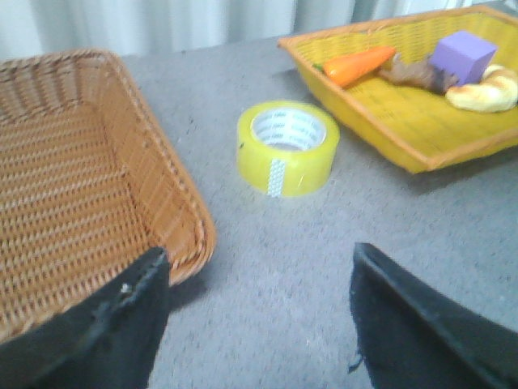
Distance from the jaw tips to the brown basket located at (98, 190) along the approach axis? Give it in inches.
approx. 10.2 inches

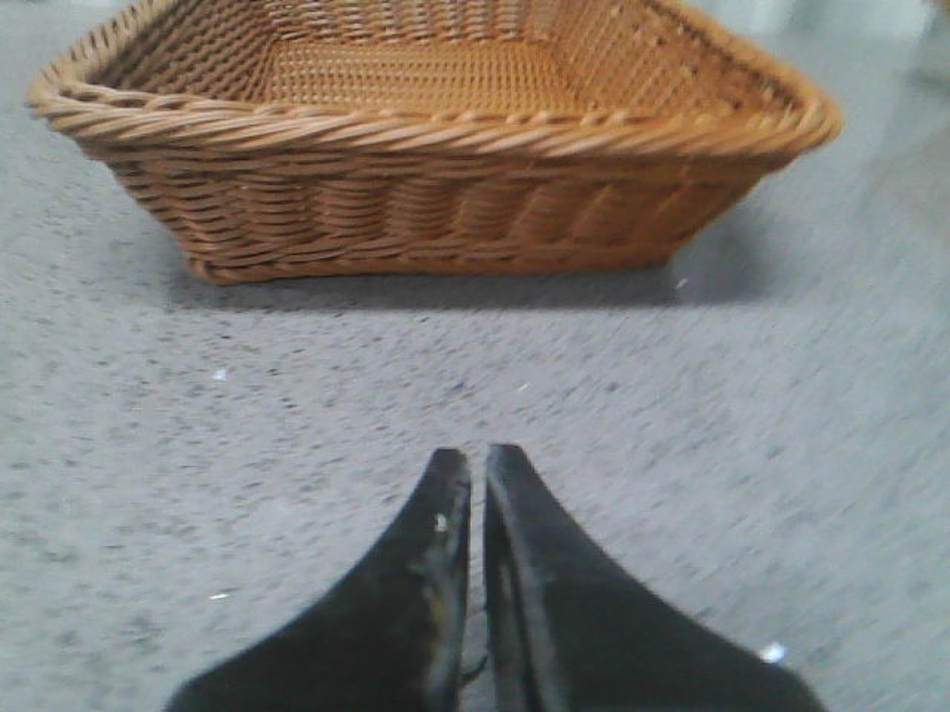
Distance from the jaw tips to the brown basket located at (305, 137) along the approach axis? Give it in inches.
approx. 3.9 inches

